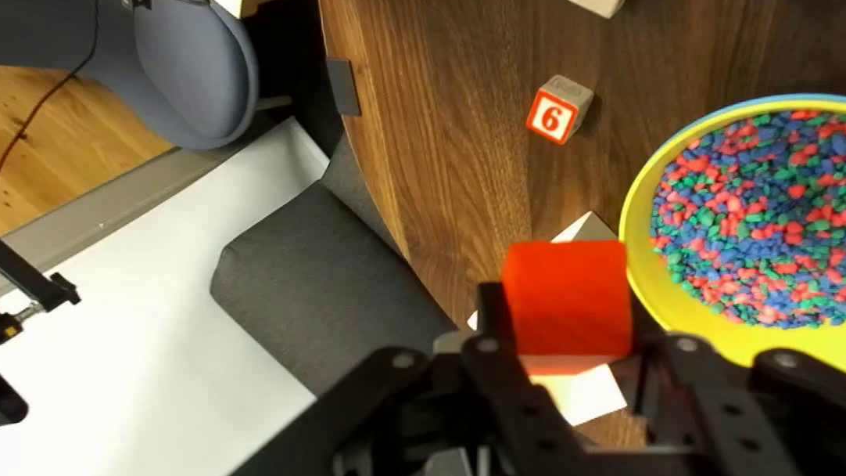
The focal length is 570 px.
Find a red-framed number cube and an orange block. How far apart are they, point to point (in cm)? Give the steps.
Red-framed number cube: pixel (561, 102), depth ≈ 37.3 cm
Orange block: pixel (565, 283), depth ≈ 15.1 cm
Offset in the image plane ≈ 11.9 cm
Depth offset = 37.3 − 15.1 = 22.2 cm
Straight-line distance = √(offset in the image plane² + depth offset²) = √(11.9² + 22.2²) = 25.2 cm
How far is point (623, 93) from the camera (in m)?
0.381
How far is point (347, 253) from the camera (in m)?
1.529
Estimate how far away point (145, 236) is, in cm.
155.5
